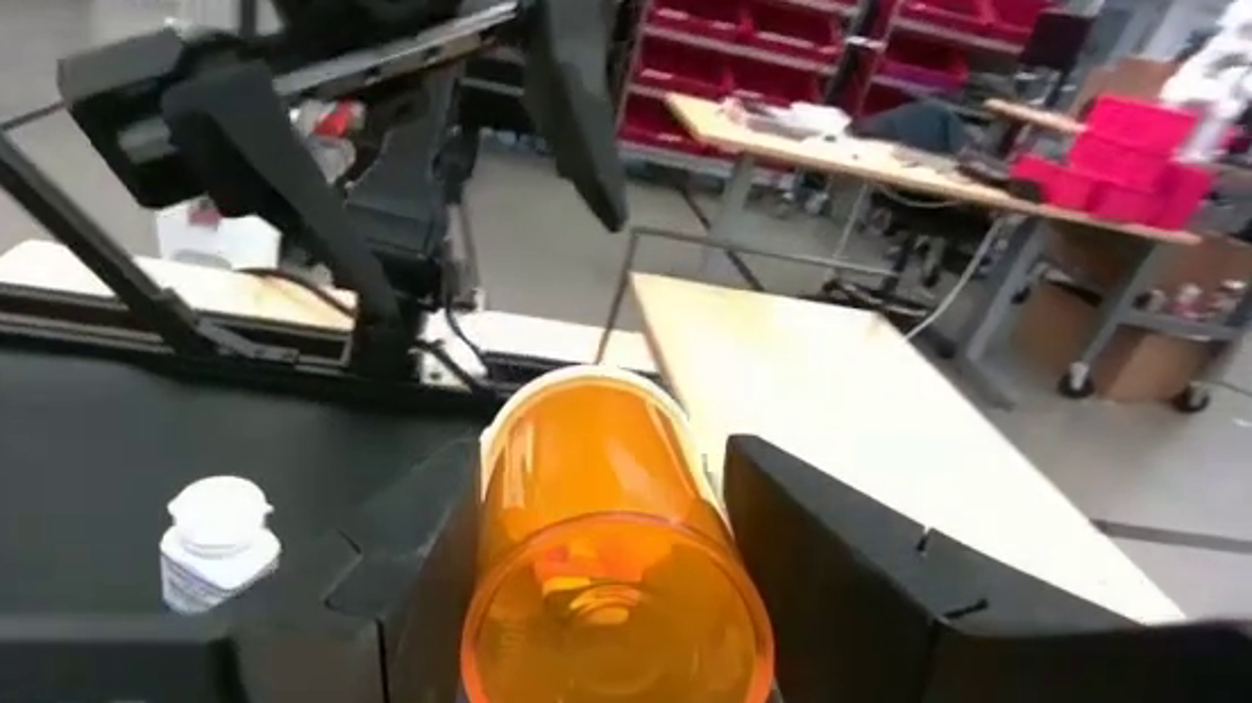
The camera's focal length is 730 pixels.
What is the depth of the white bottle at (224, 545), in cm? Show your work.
True size ~ 5.3 cm
Opposite edges: (162, 545), (280, 545)
Size in pixels = 280 - 162 = 118 px
Depth = focal length * true size / size in pixels = 730 * 5.3 / 118 = 32.8 cm
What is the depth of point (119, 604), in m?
0.376
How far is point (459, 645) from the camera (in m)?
0.087
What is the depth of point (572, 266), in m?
3.161
